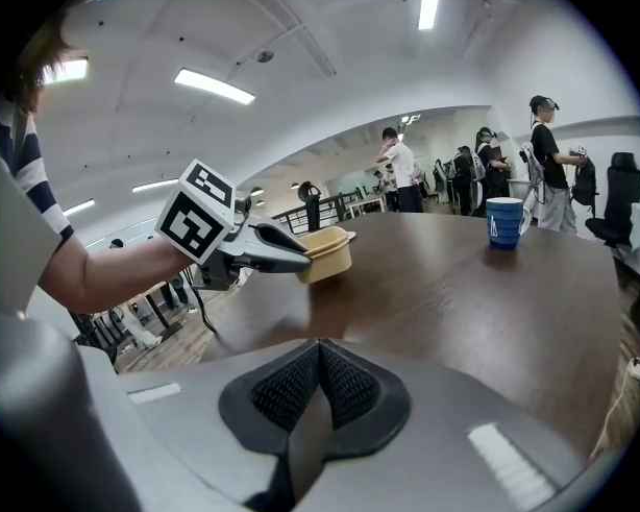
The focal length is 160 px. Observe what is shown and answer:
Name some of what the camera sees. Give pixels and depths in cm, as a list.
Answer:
- container (328,251): 24.3 cm

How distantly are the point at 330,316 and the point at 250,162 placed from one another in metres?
4.345

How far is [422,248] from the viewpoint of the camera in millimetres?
336

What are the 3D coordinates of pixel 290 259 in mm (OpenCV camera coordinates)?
(-40, 4, 209)

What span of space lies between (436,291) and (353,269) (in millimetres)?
184

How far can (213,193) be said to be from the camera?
135mm

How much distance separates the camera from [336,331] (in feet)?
0.657

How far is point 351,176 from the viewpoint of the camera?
4391mm

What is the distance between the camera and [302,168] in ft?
14.775

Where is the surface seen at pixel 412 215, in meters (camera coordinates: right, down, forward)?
(0.433, -0.192, 0.668)

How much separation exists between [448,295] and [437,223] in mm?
390

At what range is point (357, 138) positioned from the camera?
374.6cm

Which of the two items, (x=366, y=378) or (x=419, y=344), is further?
(x=419, y=344)

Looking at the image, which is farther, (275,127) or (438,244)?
(275,127)

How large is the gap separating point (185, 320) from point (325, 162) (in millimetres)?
5137

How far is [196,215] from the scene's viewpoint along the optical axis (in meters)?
0.121

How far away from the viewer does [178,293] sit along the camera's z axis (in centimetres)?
290.3

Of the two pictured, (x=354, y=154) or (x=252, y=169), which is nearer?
(x=252, y=169)
